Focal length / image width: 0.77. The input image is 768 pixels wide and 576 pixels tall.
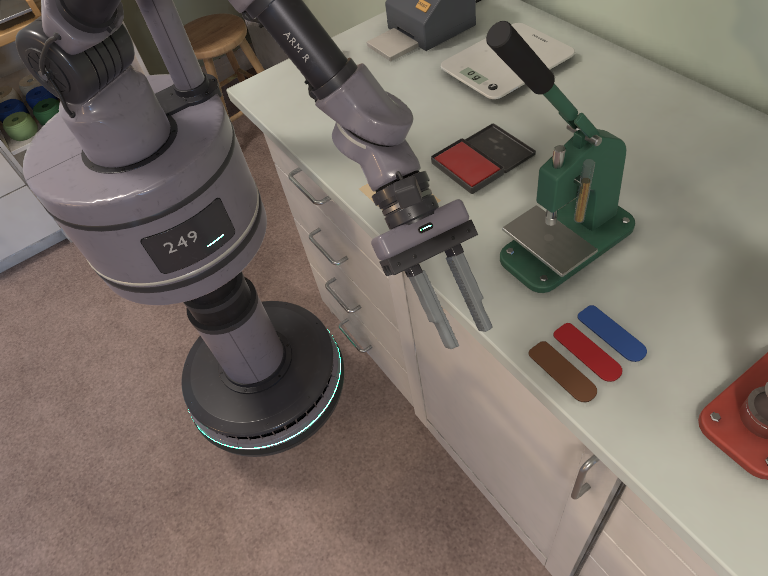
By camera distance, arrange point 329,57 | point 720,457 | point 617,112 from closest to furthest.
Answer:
point 329,57 → point 720,457 → point 617,112

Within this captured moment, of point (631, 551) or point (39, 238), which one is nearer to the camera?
point (631, 551)

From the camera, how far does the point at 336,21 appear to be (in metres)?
2.160

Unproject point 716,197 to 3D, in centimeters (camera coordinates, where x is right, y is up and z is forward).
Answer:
(50.8, 13.8, 91.2)

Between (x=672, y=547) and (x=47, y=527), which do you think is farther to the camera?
(x=47, y=527)

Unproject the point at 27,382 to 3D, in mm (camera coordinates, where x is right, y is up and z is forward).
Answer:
(-1173, -311, 1963)

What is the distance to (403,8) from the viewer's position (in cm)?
125.6

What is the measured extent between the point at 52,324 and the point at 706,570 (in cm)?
209.1

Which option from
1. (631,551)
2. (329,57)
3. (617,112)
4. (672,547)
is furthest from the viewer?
(617,112)

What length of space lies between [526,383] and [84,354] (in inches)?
67.41

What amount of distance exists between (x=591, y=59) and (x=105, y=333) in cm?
173.0

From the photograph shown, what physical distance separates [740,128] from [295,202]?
956mm

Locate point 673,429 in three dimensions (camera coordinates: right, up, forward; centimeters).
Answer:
(34.1, -16.6, 70.2)

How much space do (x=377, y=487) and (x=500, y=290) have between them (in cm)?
93.1

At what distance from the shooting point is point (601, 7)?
3.861 feet

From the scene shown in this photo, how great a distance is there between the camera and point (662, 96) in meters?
1.074

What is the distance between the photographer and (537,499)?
1147 mm

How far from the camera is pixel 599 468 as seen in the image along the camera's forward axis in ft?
2.707

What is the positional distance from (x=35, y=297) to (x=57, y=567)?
102.6 centimetres

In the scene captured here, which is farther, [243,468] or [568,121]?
[243,468]

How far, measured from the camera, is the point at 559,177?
73.3cm

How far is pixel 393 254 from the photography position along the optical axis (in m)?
0.669

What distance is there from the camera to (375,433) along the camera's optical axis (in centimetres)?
169.4
